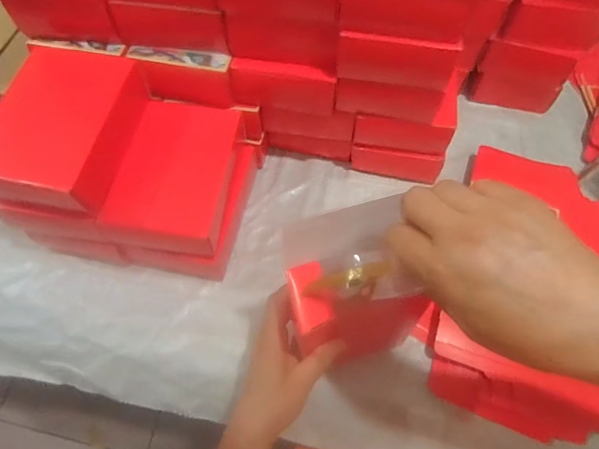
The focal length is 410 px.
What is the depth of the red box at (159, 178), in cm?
47.4
